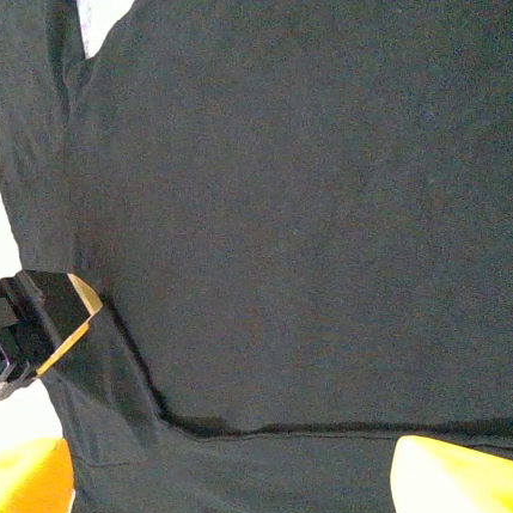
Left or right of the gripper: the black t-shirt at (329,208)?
right
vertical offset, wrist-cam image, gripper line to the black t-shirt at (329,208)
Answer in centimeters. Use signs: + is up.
+1.0
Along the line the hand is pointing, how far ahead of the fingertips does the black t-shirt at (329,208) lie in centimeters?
13.7
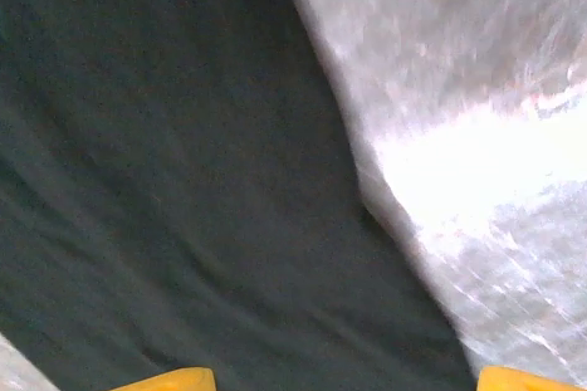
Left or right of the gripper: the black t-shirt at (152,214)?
left
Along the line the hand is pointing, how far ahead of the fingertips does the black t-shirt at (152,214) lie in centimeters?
10.6
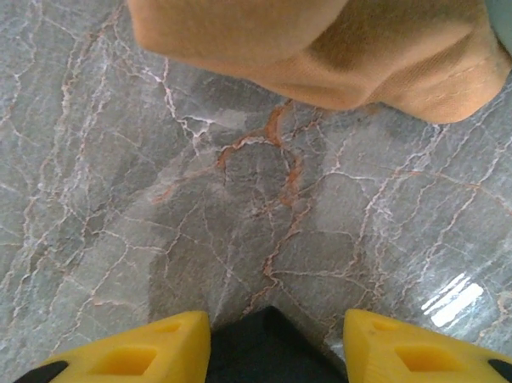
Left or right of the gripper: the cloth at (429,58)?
right
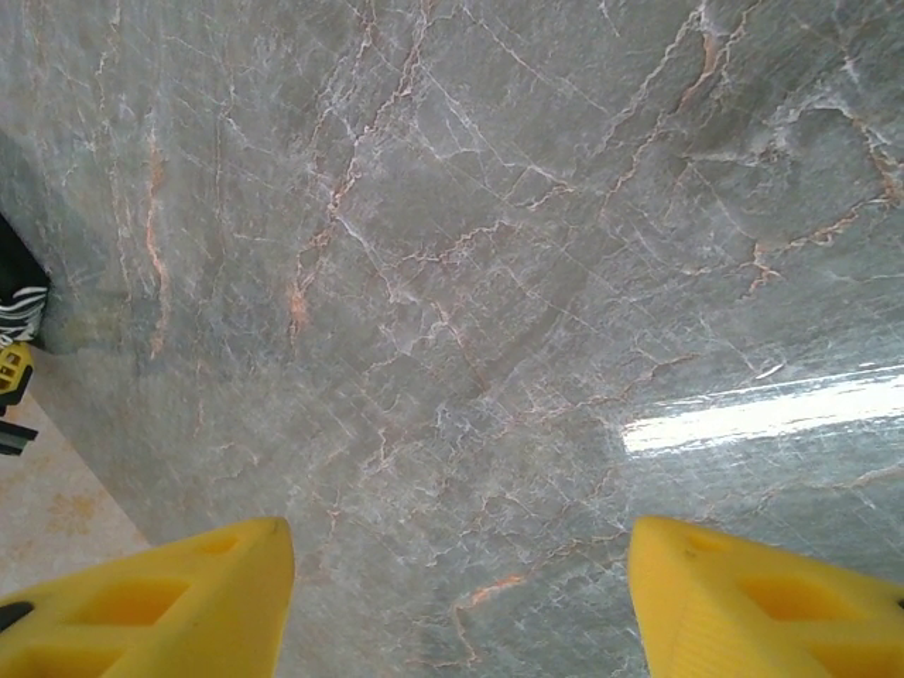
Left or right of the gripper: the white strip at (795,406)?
right
